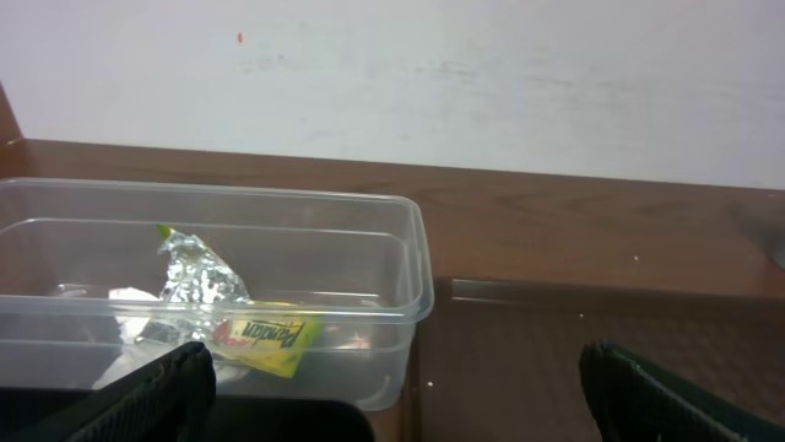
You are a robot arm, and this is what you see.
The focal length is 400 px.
[request] How much farther forward along the gripper's axis is the brown tray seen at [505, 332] than the fingertips? (in cm) Answer in JSON.
[reply] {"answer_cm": 18.7}
[request] L/R offset to the brown tray from the tips? (in cm) Answer in JSON. Count right as positive.
[reply] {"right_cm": 9.2}
